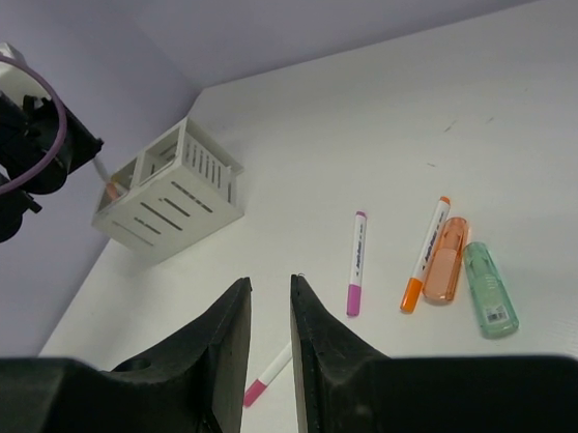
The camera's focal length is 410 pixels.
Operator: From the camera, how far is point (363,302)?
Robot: 40.4 centimeters
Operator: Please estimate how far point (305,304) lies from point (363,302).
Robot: 30.7 centimeters
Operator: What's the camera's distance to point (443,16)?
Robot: 58.8 centimeters
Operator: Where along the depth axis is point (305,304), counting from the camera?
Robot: 11.2 centimeters
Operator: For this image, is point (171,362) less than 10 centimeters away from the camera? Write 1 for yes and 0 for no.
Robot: 1
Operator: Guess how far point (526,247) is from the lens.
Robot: 34.1 centimeters
